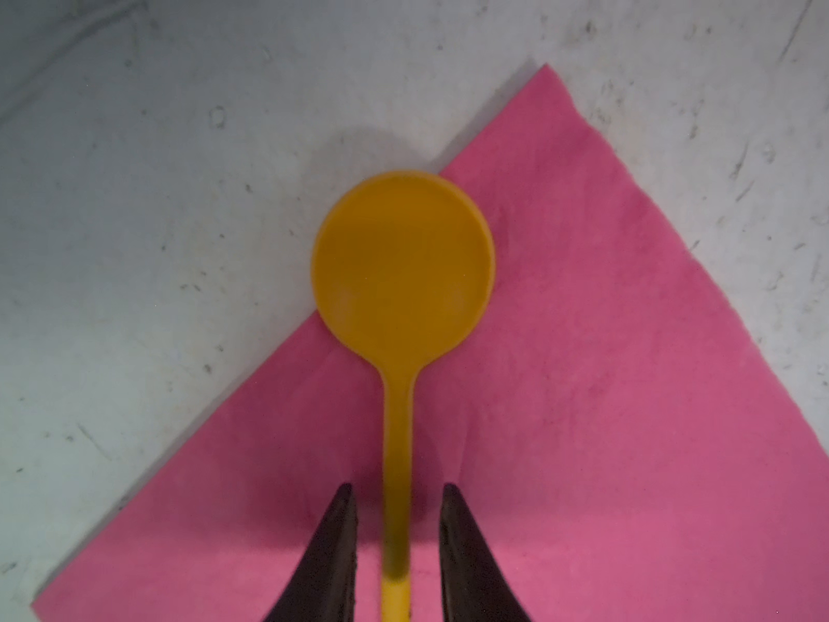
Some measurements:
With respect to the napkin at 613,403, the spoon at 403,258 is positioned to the left in the frame.
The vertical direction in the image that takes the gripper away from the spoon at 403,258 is down.
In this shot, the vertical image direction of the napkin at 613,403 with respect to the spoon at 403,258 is down.
